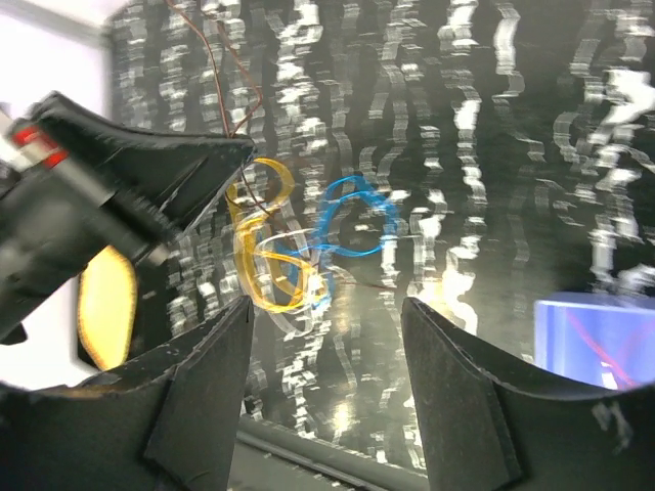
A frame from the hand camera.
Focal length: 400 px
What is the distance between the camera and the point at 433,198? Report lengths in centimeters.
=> ~39.5 cm
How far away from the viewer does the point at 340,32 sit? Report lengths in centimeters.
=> ~45.9 cm
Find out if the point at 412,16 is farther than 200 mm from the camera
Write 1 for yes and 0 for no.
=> 1
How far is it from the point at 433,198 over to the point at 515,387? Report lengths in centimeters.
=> ~34.6 cm
